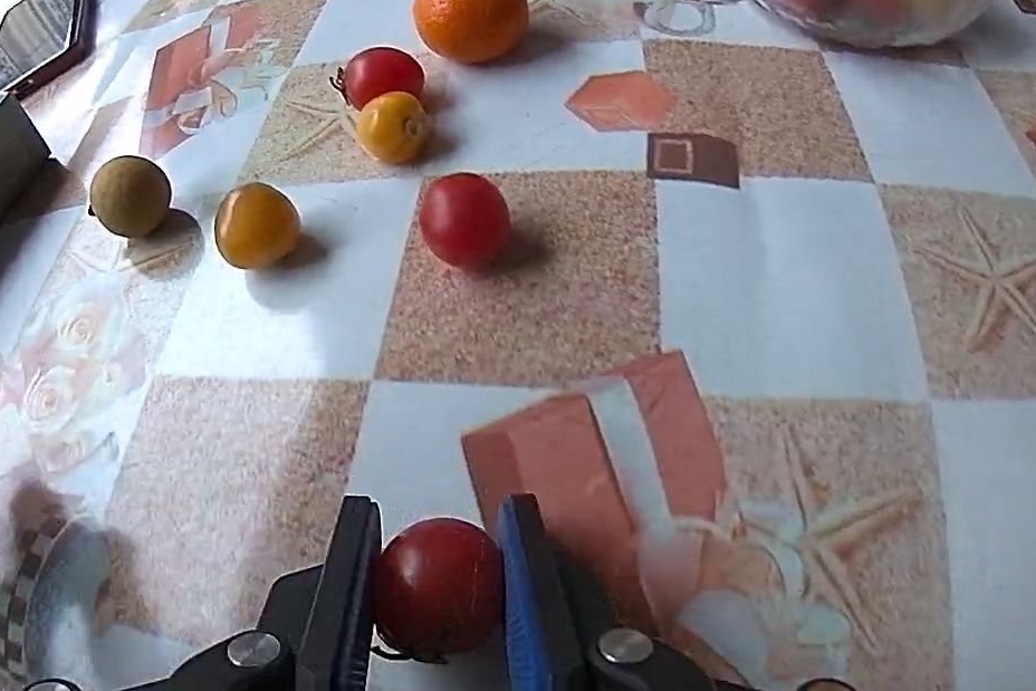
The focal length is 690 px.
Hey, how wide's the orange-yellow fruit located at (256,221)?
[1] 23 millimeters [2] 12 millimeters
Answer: 1
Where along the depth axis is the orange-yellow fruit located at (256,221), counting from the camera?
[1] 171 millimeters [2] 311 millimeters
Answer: 1
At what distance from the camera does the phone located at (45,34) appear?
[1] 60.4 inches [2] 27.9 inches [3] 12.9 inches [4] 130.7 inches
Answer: 3
